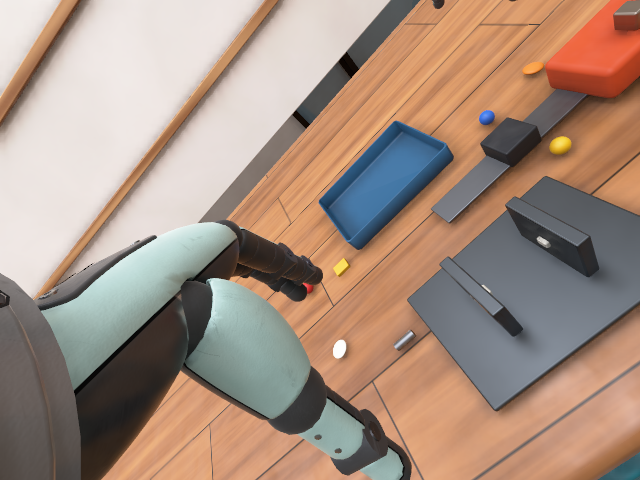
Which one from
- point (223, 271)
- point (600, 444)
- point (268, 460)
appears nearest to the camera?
point (223, 271)

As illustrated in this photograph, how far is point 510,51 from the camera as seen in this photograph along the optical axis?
21.38 inches

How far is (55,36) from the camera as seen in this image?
2.478 ft

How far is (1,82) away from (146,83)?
0.32 meters

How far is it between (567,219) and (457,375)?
0.687 feet

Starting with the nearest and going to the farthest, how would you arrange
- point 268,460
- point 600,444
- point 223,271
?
point 223,271, point 600,444, point 268,460

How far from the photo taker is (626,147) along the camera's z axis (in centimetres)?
35.2

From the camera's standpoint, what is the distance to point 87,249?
42.14 inches

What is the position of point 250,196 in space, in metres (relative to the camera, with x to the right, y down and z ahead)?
(-0.216, -0.135, 0.982)

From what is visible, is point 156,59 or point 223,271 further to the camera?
point 156,59

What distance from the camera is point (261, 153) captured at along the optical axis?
2.83 m

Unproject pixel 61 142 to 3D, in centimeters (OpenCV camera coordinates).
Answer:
(-72.5, -27.3, 88.6)

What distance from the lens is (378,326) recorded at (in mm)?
452

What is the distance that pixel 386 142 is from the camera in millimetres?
629

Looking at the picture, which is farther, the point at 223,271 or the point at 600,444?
the point at 600,444

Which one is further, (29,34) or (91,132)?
(91,132)

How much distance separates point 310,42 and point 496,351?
0.97 meters

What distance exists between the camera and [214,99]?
954mm

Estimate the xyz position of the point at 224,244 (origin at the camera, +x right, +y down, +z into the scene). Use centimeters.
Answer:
(-3.0, 0.1, 10.0)

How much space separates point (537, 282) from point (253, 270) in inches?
12.40

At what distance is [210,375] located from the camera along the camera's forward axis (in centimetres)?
7.3

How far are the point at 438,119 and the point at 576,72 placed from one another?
0.22 meters

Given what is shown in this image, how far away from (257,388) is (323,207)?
0.56 m
